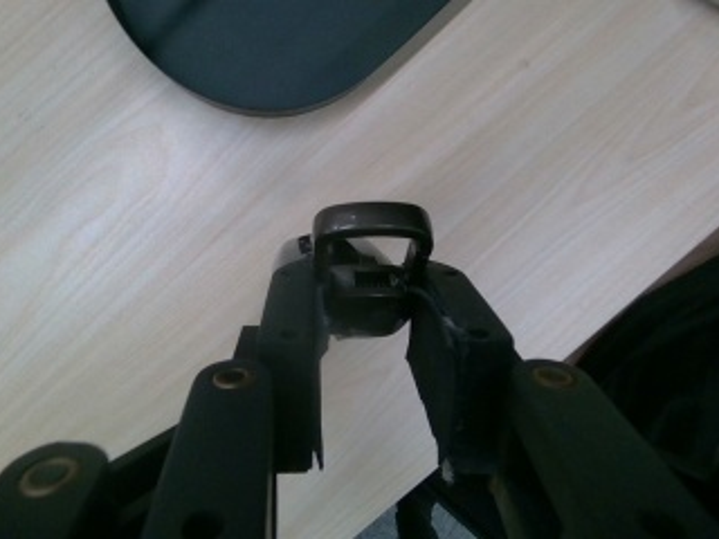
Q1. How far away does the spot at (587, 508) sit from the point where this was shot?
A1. The camera is 51 mm from the spot at (587, 508).

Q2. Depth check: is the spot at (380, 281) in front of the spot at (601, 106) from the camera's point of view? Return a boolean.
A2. true

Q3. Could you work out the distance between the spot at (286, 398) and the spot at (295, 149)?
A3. approx 199 mm

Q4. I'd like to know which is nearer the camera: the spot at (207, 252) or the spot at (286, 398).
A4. The spot at (286, 398), it seems.

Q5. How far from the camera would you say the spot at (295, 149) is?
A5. 255 mm, roughly.

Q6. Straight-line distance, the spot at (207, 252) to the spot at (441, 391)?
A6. Close to 197 mm.

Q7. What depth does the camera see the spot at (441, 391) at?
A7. Depth: 86 mm.

